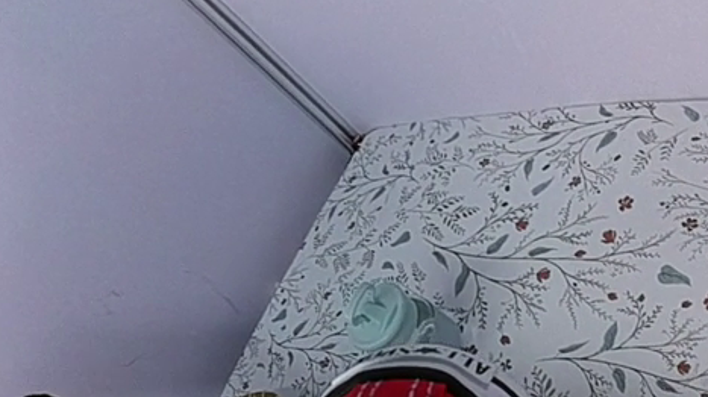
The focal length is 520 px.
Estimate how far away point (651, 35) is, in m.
0.45
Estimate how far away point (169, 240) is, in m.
0.73
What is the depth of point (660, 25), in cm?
43.2
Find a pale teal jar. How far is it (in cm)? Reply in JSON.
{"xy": [385, 318], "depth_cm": 44.4}
